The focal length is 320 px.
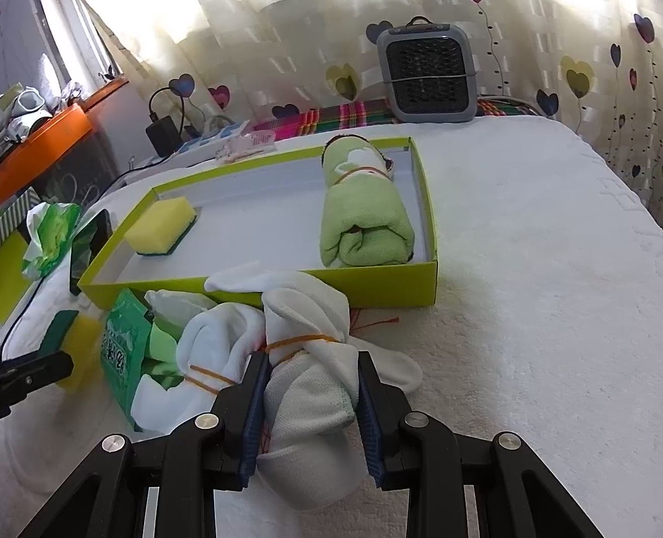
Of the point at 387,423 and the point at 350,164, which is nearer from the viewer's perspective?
the point at 387,423

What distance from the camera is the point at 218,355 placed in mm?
133

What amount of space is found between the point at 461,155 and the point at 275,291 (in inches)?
9.66

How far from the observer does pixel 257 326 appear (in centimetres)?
14.2

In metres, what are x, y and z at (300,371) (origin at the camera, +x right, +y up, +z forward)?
(-0.010, -0.034, 0.099)

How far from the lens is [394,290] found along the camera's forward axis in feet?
0.51

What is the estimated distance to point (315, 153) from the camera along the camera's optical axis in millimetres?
261

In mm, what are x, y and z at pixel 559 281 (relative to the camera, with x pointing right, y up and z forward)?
(139, -6, 154)

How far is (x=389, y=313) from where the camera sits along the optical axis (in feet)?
0.55

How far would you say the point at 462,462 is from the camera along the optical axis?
0.06 m

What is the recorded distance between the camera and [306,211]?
246 millimetres

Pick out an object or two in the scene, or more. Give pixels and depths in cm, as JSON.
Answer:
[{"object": "yellow sponge", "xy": [162, 224], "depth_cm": 24.1}, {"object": "lime-green box", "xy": [429, 224], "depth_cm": 16.8}, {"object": "green rolled towel", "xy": [363, 215], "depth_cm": 16.1}, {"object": "white rolled cloth", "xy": [309, 389], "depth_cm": 9.2}]

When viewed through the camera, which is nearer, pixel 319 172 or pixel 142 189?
pixel 319 172

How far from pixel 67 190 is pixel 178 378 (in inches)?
24.01

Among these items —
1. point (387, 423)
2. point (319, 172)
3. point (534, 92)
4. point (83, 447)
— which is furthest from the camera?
point (534, 92)

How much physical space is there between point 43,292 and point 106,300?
8.86 inches

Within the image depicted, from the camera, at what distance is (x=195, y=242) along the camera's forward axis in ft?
0.83

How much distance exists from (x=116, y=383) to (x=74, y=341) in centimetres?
5.0
